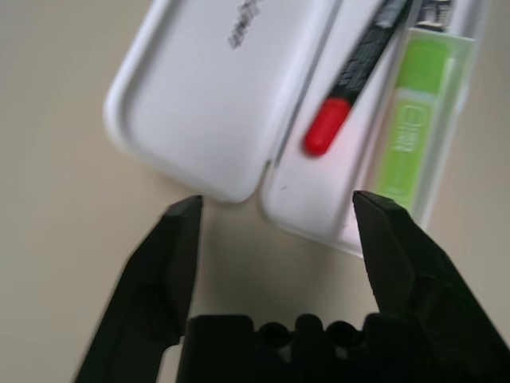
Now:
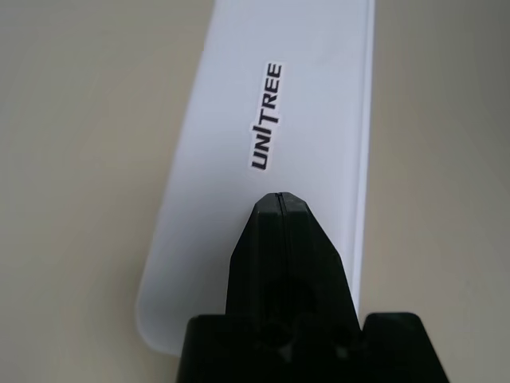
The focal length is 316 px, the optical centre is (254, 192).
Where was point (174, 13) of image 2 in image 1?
out of view
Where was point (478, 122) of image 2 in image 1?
out of view
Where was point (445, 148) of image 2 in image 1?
out of view
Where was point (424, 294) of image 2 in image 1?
[480, 225]
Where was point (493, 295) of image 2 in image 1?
out of view
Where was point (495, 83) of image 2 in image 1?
out of view
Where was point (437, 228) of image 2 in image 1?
[507, 173]
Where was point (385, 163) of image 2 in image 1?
[469, 110]
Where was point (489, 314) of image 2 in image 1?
out of view
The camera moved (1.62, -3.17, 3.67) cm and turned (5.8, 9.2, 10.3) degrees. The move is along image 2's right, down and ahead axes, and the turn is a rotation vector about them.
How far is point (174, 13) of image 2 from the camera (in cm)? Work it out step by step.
Match in image 1: out of view, so can't triangulate
Depth by eye ≈ 20.1 cm
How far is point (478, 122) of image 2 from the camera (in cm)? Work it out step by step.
Match in image 1: out of view, so can't triangulate
Depth by eye ≈ 17.2 cm
